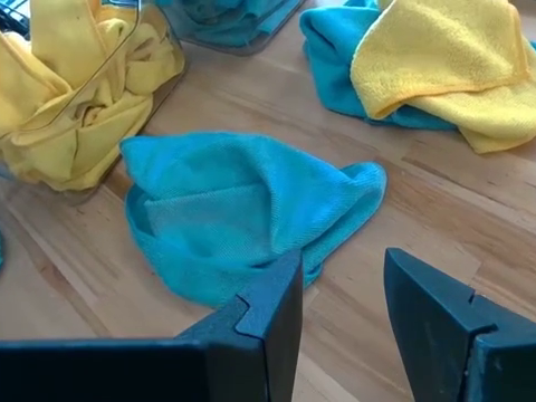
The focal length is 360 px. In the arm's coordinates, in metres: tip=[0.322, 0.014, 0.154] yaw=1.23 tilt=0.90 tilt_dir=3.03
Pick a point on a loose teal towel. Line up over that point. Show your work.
Loose teal towel: at (233, 212)
Going straight down, the gripper lands at: (397, 341)
Offset right in the picture ≈ -0.125 m
Offset up in the picture ≈ 0.106 m
Picture right, in the arm's axes = (cos(yaw), sin(yaw)) = (cos(1.23), sin(1.23)) = (0.334, 0.942)
Picture up, in the arm's axes = (-sin(yaw), cos(yaw)) = (-0.942, 0.334)
Move = offset right × picture right + offset up × picture up = -0.125 × (0.334, 0.942) + 0.106 × (-0.942, 0.334) = (-0.142, -0.082) m
Goal = tip + move = (0.322, 0.014) + (-0.142, -0.082) = (0.180, -0.068) m
Length of the move = √((-0.142)² + (-0.082)²) = 0.164 m
Lined up before moving (within 0.02 m)? 0.164 ≥ 0.02, so no
